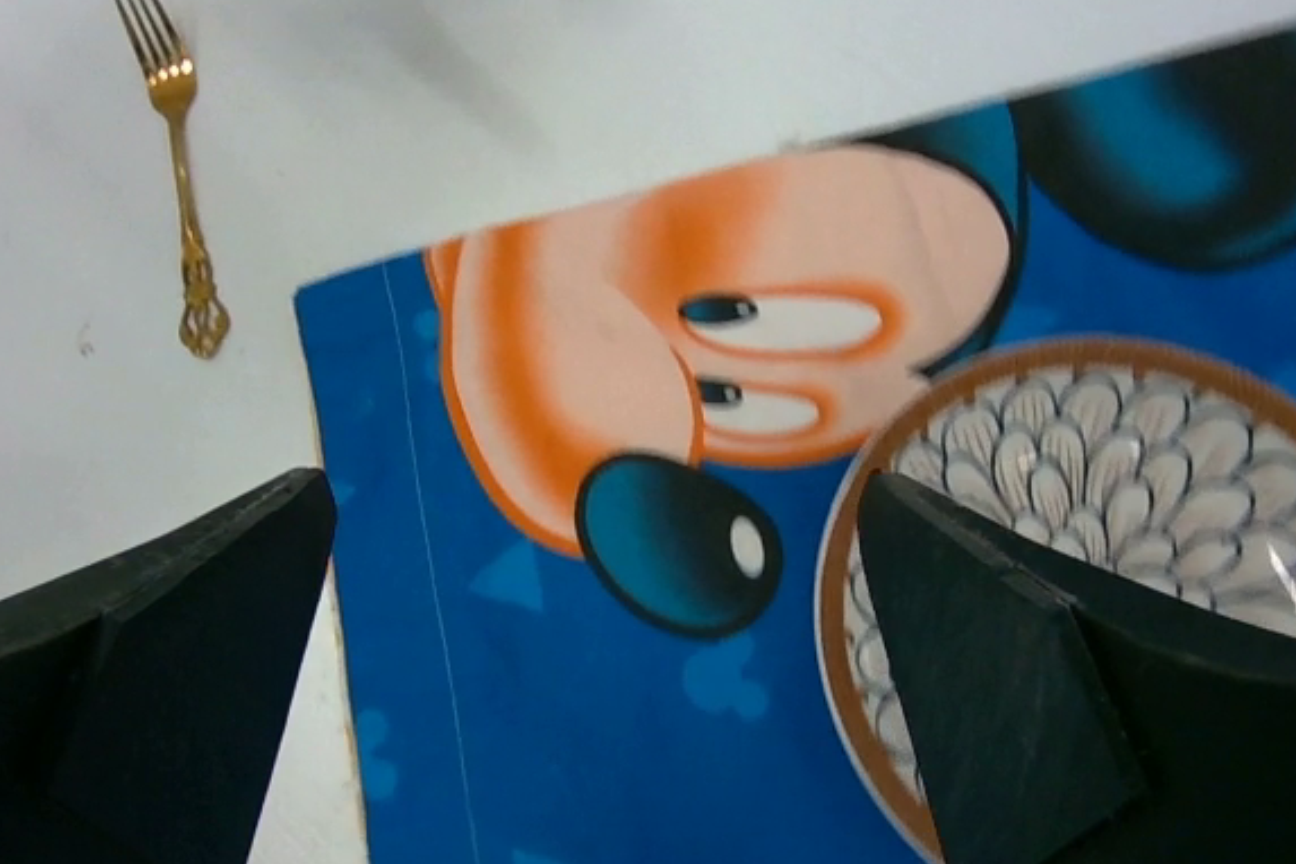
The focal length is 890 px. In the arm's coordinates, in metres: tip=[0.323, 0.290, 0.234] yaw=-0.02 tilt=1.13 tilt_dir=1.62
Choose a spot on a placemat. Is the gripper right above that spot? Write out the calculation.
Placemat: pixel (600, 412)
Spot straight below the gripper: (679, 560)
Gap right in the image ≈ -0.032 m
Gap up in the image ≈ 0.062 m
Image right, in the arm's axes = (cos(yaw), sin(yaw)) = (cos(-0.02), sin(-0.02)) = (1.000, -0.020)
Image up, in the arm's axes = (-sin(yaw), cos(yaw)) = (0.020, 1.000)
Move = gap right × image right + gap up × image up = -0.032 × (1.000, -0.020) + 0.062 × (0.020, 1.000) = (-0.031, 0.063) m
Goal = tip + move = (0.323, 0.290) + (-0.031, 0.063) = (0.292, 0.353) m
Length of the move = √((-0.031)² + 0.063²) = 0.070 m
Lined up (within 0.02 m)? 0.070 ≥ 0.02, so no
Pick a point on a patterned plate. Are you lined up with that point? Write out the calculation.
Patterned plate: pixel (1152, 462)
Spot straight below the gripper: (679, 560)
Gap right in the image ≈ 0.182 m
Gap up in the image ≈ 0.035 m
Image right, in the arm's axes = (cos(yaw), sin(yaw)) = (cos(-0.02), sin(-0.02)) = (1.000, -0.020)
Image up, in the arm's axes = (-sin(yaw), cos(yaw)) = (0.020, 1.000)
Move = gap right × image right + gap up × image up = 0.182 × (1.000, -0.020) + 0.035 × (0.020, 1.000) = (0.183, 0.031) m
Goal = tip + move = (0.323, 0.290) + (0.183, 0.031) = (0.506, 0.321) m
Length of the move = √(0.183² + 0.031²) = 0.186 m
Lined up (within 0.02 m)? 0.186 ≥ 0.02, so no
